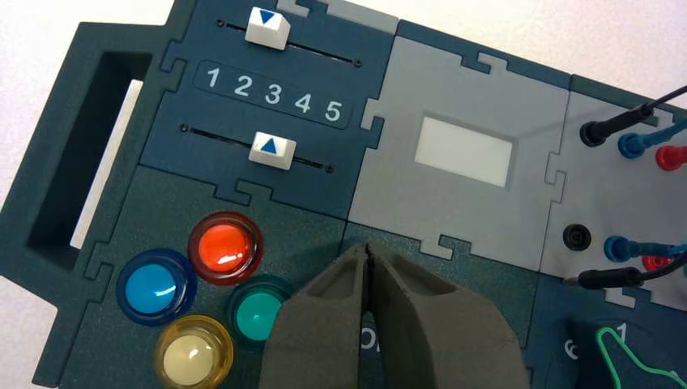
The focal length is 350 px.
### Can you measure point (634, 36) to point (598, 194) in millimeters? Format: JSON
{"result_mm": 198}

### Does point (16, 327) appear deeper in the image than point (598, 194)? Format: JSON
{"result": true}

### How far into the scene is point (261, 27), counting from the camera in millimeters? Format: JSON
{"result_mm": 158}

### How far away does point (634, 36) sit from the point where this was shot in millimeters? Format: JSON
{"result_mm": 283}

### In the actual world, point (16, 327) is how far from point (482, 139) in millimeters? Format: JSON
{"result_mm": 284}

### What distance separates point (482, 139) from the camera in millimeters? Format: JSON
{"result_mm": 174}

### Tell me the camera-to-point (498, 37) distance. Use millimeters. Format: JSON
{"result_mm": 271}

